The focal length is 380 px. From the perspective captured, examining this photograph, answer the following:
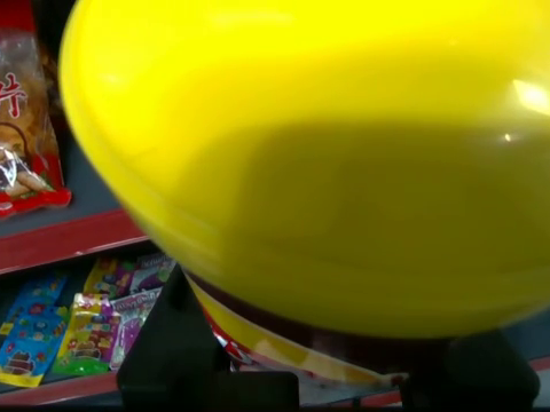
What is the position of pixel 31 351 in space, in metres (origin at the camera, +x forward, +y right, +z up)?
(0.702, -0.461, -0.278)

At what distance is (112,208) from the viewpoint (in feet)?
1.18

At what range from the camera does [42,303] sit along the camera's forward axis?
0.77m

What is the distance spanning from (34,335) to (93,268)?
0.547ft

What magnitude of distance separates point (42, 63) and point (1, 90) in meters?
0.08

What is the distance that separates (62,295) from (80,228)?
52.2 cm

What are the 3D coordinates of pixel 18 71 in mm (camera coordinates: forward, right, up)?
(405, -277, 146)

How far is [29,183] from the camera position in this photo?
369 millimetres

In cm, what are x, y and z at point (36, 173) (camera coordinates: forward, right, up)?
(37.2, -23.8, 3.3)

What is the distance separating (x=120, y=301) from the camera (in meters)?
0.72

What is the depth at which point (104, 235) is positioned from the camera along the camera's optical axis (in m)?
0.36

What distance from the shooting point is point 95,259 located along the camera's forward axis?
0.84 m

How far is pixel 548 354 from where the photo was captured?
0.93m

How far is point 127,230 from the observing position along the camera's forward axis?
0.36 meters

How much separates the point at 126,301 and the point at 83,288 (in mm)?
133

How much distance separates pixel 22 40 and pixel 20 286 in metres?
0.60

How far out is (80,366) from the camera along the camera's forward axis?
26.45 inches

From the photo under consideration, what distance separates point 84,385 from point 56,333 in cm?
12.2
